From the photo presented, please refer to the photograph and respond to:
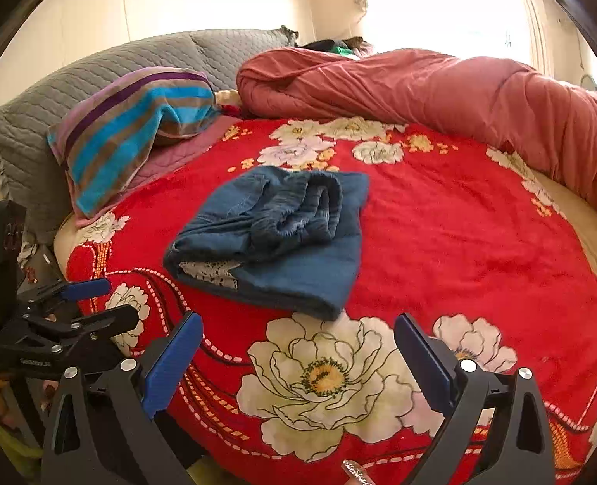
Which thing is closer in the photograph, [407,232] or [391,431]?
[391,431]

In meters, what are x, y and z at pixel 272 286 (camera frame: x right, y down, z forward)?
(-0.021, 0.035, 0.189)

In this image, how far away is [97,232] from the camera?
38.4cm

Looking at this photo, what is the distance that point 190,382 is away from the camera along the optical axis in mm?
156

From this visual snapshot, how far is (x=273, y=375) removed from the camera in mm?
152

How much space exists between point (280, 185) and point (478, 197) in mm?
300

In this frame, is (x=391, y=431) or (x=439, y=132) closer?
(x=391, y=431)

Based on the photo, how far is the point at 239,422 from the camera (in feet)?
0.429

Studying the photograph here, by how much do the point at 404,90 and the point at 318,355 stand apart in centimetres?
64.2

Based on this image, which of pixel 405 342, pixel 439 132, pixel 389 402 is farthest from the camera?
pixel 439 132

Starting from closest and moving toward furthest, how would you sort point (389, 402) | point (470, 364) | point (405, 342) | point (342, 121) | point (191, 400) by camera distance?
point (470, 364), point (405, 342), point (389, 402), point (191, 400), point (342, 121)

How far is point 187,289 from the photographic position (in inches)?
8.98

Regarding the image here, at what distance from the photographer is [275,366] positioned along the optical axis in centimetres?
15.7

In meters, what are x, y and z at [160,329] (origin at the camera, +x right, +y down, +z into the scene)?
(-0.135, 0.084, 0.193)

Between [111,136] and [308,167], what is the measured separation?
53.8cm

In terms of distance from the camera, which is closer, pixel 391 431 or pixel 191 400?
pixel 391 431

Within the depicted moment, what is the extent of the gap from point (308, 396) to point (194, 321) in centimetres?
9.4

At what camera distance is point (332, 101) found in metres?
0.620

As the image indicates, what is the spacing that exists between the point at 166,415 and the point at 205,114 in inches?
32.15

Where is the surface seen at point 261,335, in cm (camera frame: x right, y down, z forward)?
(-3.0, 7.5, 18.0)

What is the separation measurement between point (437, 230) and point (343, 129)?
15.97 inches

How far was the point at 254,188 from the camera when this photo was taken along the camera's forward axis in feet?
0.924

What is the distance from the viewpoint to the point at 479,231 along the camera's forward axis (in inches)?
9.18
